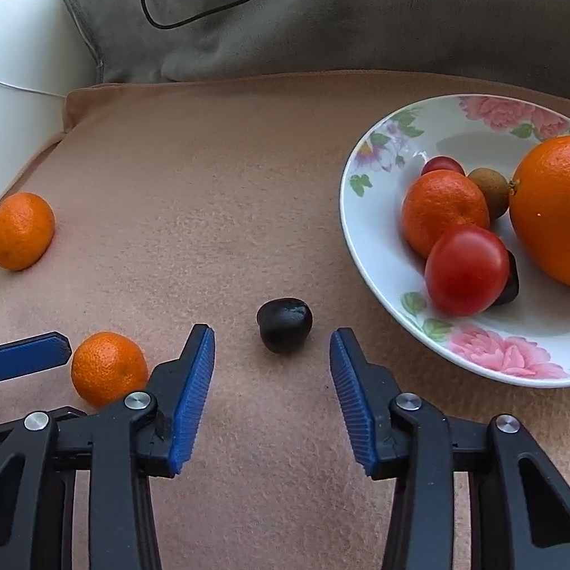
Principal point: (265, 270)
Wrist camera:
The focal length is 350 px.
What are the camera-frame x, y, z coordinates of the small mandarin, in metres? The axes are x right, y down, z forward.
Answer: (-0.068, 0.051, 0.129)
